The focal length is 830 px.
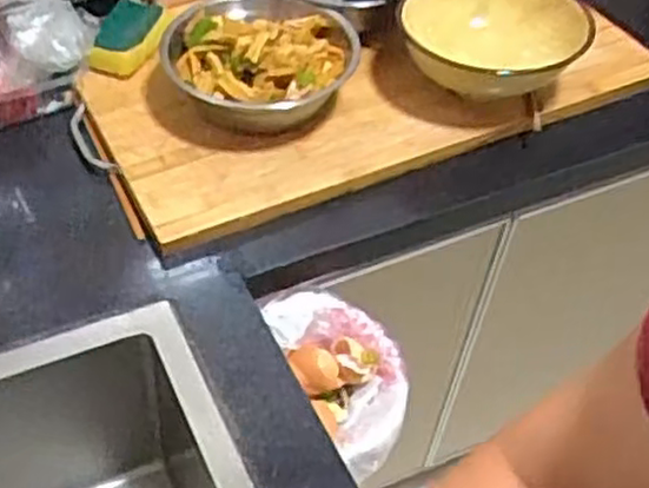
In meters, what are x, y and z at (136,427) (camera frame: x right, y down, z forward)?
(-0.173, 0.168, 0.737)

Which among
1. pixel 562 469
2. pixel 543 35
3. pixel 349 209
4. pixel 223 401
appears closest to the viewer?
pixel 562 469

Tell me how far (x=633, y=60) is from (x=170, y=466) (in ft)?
2.028

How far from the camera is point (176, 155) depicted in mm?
771

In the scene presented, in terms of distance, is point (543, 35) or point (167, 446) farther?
point (543, 35)

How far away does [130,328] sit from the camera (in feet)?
2.154

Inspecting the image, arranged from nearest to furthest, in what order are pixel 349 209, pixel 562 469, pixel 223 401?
pixel 562 469
pixel 223 401
pixel 349 209

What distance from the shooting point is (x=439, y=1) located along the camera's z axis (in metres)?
0.837

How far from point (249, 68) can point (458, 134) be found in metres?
0.206

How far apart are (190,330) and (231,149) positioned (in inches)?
7.71

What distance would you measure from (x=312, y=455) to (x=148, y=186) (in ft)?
0.953

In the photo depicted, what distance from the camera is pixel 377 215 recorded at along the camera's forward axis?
30.17 inches

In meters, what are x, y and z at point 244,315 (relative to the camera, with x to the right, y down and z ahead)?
(-0.068, 0.060, 0.687)

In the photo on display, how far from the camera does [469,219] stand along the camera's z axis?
804 millimetres

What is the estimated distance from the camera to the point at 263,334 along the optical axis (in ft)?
2.228

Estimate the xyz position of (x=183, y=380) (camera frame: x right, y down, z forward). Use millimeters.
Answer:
(-108, 104, 620)

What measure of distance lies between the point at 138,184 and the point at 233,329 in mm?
173

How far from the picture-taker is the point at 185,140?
77.9 centimetres

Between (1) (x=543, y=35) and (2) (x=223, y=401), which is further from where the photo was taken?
(1) (x=543, y=35)

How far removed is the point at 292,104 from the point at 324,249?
13.6 centimetres

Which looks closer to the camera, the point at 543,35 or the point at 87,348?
the point at 87,348

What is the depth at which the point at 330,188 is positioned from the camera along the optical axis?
762 mm

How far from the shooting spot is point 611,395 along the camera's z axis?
35.6cm
